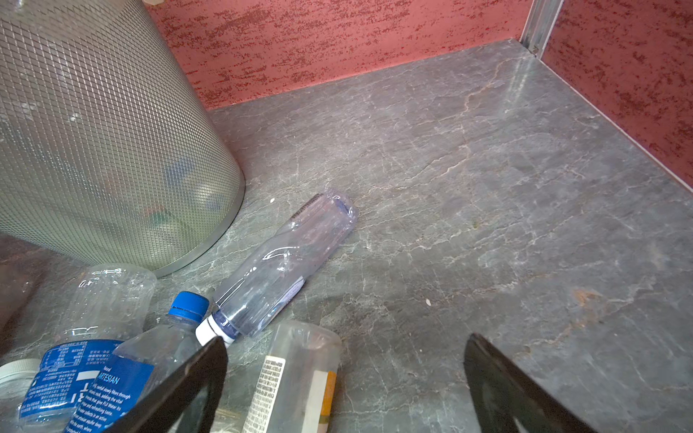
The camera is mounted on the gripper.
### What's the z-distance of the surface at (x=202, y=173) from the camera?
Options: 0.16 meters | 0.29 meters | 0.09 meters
0.29 meters

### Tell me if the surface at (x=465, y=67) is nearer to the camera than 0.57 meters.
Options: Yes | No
Yes

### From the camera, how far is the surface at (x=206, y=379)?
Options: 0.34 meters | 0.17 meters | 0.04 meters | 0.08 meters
0.08 meters

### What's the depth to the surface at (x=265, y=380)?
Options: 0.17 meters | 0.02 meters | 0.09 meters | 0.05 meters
0.17 meters

